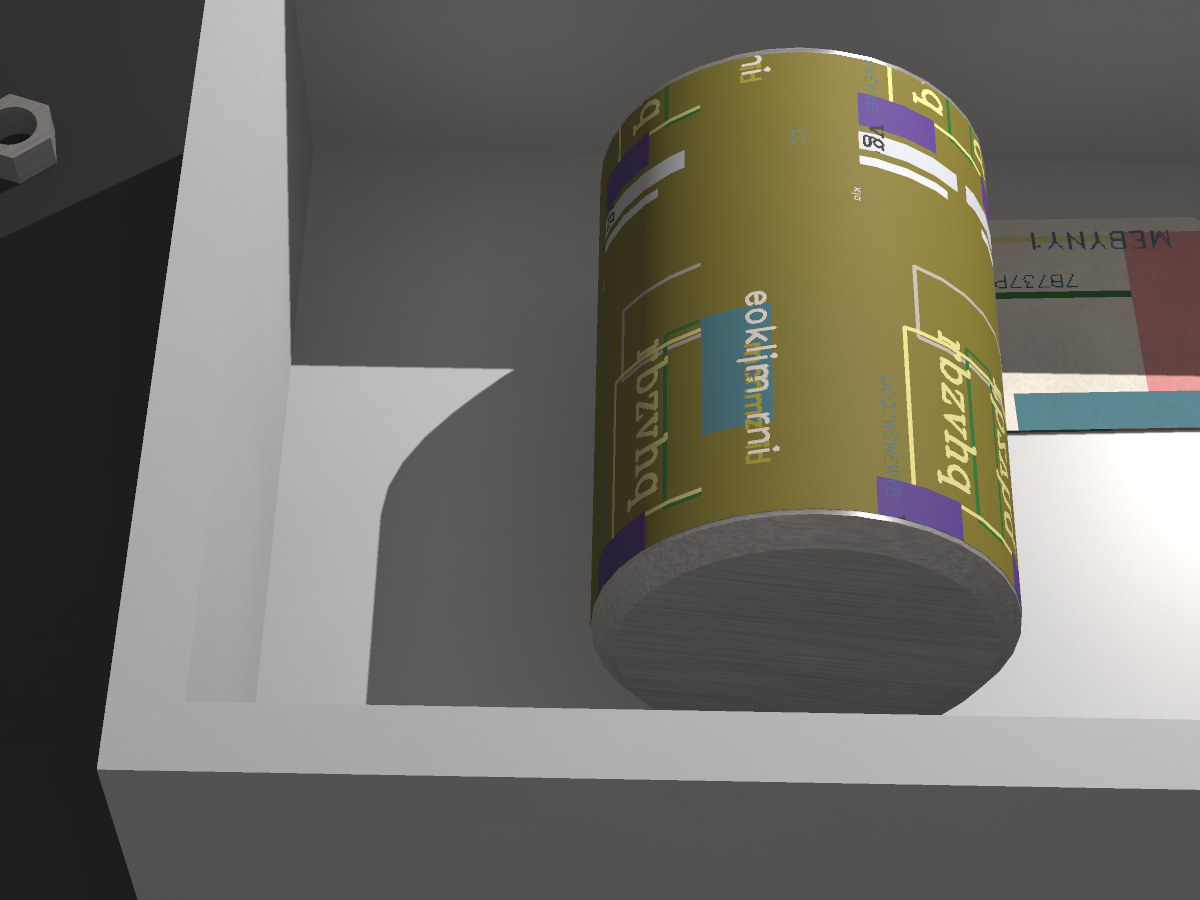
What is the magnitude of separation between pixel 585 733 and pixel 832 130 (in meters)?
0.129

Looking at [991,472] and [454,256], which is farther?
[454,256]

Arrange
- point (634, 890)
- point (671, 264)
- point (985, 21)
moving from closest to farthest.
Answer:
1. point (634, 890)
2. point (671, 264)
3. point (985, 21)

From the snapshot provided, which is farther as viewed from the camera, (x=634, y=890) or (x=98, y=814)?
(x=98, y=814)

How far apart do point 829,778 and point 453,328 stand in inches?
6.72

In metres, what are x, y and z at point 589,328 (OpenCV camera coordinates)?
(-0.002, -0.025, 0.546)

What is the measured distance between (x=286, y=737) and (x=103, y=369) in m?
0.155

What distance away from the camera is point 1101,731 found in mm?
411

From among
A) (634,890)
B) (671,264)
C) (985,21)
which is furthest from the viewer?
(985,21)

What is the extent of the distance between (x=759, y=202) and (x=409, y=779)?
0.414 ft

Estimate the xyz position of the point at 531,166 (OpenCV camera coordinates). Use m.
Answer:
(-0.015, -0.060, 0.571)

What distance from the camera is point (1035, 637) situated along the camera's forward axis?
1.655ft

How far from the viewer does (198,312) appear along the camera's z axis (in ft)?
1.498

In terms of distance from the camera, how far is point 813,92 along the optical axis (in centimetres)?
48.4

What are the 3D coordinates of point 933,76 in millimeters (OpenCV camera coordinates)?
(69, -77, 551)

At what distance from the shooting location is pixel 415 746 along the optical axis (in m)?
0.409

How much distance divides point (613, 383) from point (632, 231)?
3.1 cm

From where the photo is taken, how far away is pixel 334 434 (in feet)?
1.740

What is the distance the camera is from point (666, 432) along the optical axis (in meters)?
0.452

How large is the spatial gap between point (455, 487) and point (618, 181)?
70 millimetres

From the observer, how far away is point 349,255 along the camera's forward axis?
55.6 cm

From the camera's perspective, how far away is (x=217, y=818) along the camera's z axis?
41.9 cm

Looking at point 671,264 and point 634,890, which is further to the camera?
point 671,264
